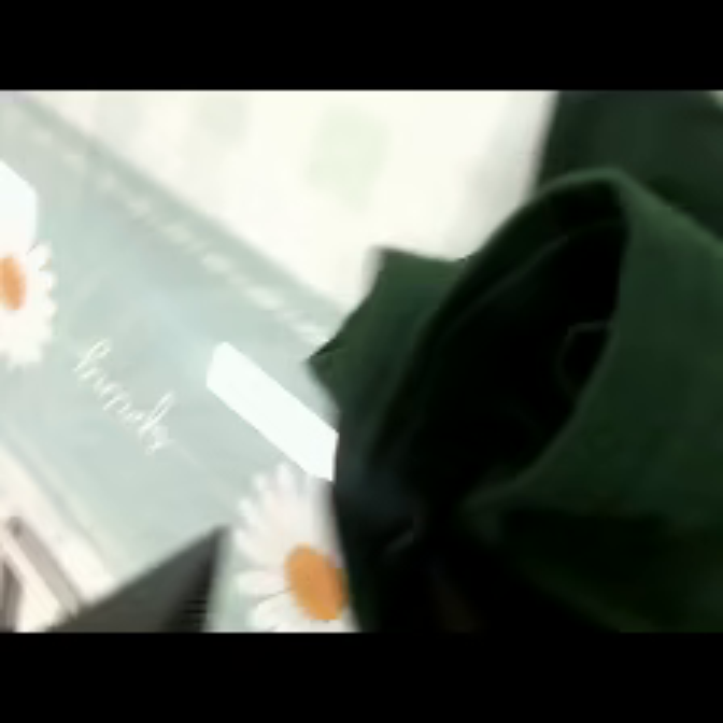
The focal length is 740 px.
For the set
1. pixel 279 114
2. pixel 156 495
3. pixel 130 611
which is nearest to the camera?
pixel 130 611

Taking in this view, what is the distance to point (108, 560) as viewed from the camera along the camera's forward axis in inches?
20.27

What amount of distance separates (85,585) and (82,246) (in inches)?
9.88

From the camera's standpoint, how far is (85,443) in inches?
19.92

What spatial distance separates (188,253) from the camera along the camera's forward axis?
38.1 cm

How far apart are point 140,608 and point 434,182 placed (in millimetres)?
189

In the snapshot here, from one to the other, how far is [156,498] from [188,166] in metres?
0.199

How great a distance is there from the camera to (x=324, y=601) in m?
0.357

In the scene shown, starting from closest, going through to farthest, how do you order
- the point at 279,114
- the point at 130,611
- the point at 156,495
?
1. the point at 130,611
2. the point at 279,114
3. the point at 156,495

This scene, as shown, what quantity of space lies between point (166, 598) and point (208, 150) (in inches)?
10.41

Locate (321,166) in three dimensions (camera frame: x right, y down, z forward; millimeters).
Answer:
(3, -98, 306)

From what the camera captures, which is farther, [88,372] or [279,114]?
[88,372]

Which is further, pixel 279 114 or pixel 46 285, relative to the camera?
pixel 46 285

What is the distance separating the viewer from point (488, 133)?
24.8 cm

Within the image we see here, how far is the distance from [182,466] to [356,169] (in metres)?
0.206

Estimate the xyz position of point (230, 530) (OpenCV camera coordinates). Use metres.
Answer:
(-0.045, 0.071, 0.403)

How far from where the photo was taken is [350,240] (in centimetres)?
30.0

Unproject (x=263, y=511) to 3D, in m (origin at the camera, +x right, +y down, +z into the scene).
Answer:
(-0.026, 0.056, 0.379)

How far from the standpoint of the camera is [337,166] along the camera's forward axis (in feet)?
0.982

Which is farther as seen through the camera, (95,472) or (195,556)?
(95,472)

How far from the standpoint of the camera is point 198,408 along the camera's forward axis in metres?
0.401

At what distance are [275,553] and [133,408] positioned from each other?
137 millimetres

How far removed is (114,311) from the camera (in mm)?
444
